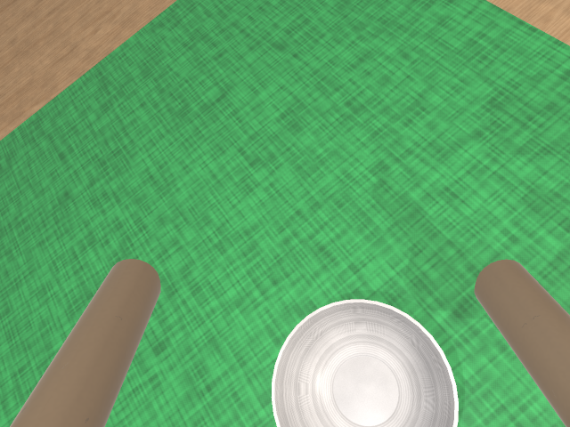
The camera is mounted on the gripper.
[INFO] TCP approach distance the bowl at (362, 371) (inches): 8.3
[INFO] TCP approach distance the surface at (375, 373) (inches): 8.2
[INFO] TCP approach distance the surface at (455, 347) (inches): 8.3
[INFO] TCP approach distance the surface at (307, 148) (inches): 16.9
[INFO] the surface at (375, 373) lateral offset from jaws (inches; positive means left): -3.4
[INFO] the bowl in-plane gripper correction (inches; use signs: + is left and up): (-2.9, -10.5)
[INFO] wrist image vertical delta from the tool axis to the surface at (375, 373) (inches; count up as positive): -10.5
[INFO] end effector centering move for the surface at (455, 347) (inches; use signs: + is left and up): (-6.4, -9.4)
